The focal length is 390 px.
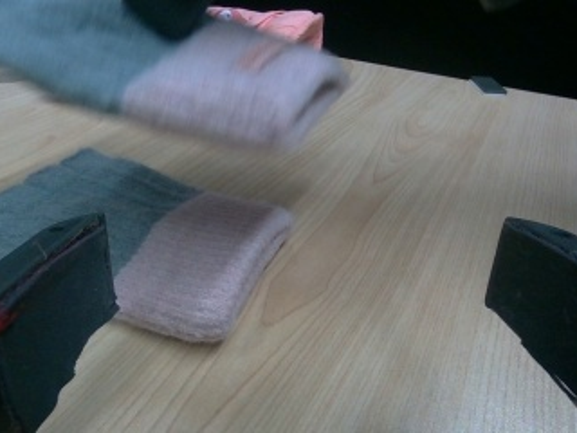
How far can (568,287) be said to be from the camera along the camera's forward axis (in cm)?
7.3

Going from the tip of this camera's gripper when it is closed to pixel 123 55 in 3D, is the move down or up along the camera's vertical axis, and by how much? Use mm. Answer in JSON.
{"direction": "up", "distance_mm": 63}

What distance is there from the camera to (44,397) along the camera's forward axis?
0.216 feet

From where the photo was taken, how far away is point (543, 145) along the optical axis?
302 millimetres

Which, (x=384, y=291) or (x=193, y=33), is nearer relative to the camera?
(x=193, y=33)

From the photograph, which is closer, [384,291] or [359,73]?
[384,291]

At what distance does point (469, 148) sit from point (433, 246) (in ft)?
0.41

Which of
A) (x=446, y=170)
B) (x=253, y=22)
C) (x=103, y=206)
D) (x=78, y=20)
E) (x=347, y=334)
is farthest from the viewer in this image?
(x=253, y=22)

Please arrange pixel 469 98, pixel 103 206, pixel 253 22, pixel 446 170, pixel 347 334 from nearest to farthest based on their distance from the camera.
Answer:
1. pixel 347 334
2. pixel 103 206
3. pixel 446 170
4. pixel 469 98
5. pixel 253 22

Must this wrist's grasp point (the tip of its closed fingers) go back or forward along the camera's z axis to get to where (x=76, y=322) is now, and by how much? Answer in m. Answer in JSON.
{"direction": "back", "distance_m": 0.040}

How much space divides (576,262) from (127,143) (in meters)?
0.27

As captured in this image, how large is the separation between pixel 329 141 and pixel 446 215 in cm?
10.5

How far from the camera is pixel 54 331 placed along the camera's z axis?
0.07 meters

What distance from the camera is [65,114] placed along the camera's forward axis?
12.41 inches

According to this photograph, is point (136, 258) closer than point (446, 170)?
Yes

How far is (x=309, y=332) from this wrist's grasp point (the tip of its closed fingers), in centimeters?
5.7

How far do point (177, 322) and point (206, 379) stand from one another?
2.4 cm

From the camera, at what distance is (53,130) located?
29.0 cm

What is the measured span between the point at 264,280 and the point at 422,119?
22.4 centimetres

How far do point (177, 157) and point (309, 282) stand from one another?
140 millimetres

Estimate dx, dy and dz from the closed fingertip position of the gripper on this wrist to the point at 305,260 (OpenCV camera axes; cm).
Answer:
(0.6, 1.4, 7.5)

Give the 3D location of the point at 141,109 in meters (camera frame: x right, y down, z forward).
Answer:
(-0.048, -0.035, 0.124)

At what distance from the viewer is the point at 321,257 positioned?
19.1cm

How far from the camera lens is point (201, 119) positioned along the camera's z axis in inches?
5.09

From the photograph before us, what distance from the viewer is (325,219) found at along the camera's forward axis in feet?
0.71

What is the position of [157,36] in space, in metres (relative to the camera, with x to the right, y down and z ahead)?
(-0.047, -0.065, 0.139)

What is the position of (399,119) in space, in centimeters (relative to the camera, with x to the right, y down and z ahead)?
(9.1, -7.9, 32.8)
